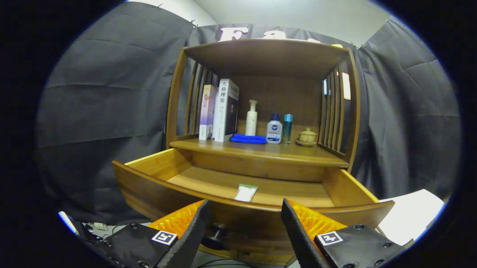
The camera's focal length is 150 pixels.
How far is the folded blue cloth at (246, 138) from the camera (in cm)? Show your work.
Physical size ≈ 13.5 cm
Edge pixels: (231, 137), (266, 140)
Size in pixels = √((266 − 231)² + (140 − 137)²) = 35 px
Depth = focal length × physical size ÷ size in pixels = 150 × 13.5 ÷ 35 = 57.9 cm
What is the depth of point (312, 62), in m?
0.427
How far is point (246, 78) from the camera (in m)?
0.690
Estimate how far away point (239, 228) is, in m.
0.164
